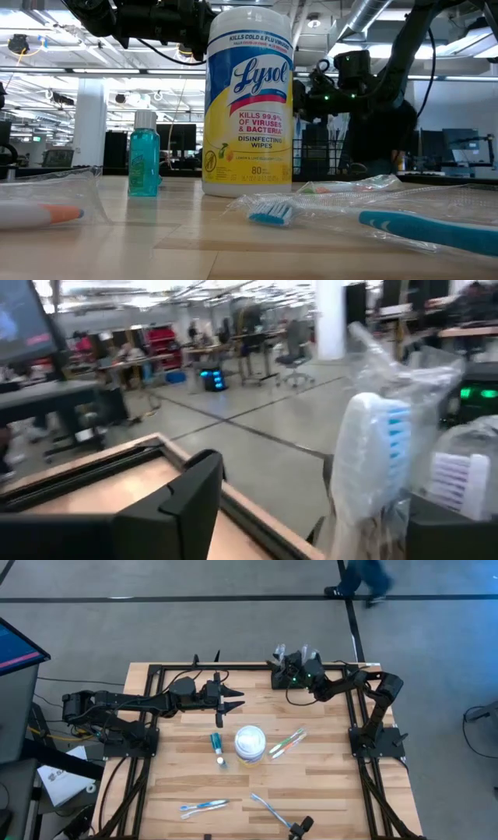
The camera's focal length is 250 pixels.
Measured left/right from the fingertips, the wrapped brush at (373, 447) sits 0.025 m to the right.
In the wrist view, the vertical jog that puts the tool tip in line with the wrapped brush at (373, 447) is 0.024 m up.
